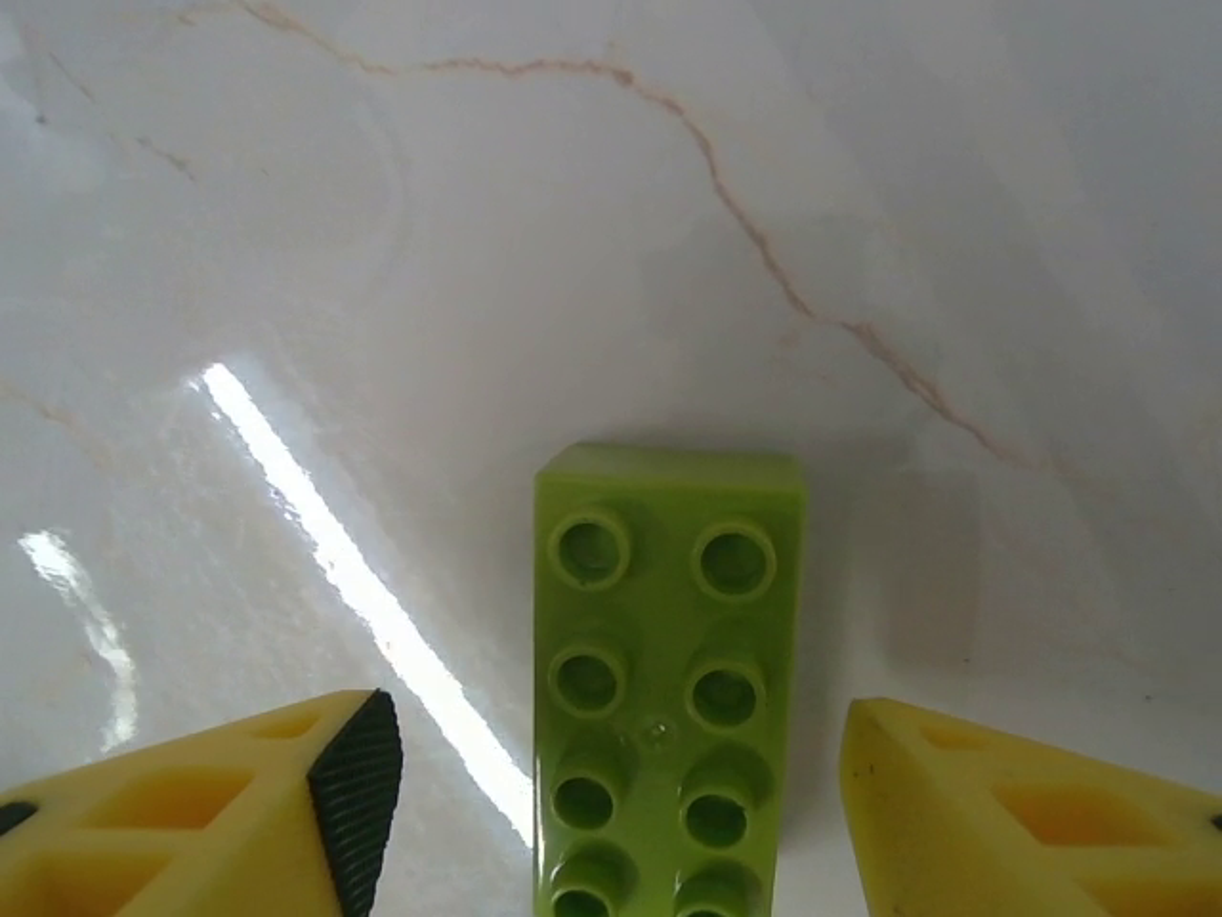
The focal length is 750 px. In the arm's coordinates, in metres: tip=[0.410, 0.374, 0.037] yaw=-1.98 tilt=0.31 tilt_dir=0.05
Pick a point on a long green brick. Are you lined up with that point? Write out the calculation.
Long green brick: pixel (663, 652)
Going straight down, the gripper lands at: (618, 726)
Offset right in the image ≈ 0.006 m
Offset up in the image ≈ 0.011 m
Image right, in the arm's axes = (cos(yaw), sin(yaw)) = (cos(-1.98), sin(-1.98)) = (-0.398, -0.917)
Image up, in the arm's axes = (-sin(yaw), cos(yaw)) = (0.917, -0.398)
Move = offset right · image right + offset up · image up = 0.006 · (-0.398, -0.917) + 0.011 · (0.917, -0.398) = (0.008, -0.010) m
New position = tip + move = (0.410, 0.374) + (0.008, -0.010) = (0.418, 0.364) m
Distance to move = √(0.008² + (-0.010)²) = 0.013 m
Lined up (within 0.02 m)? 0.013 < 0.02, so yes
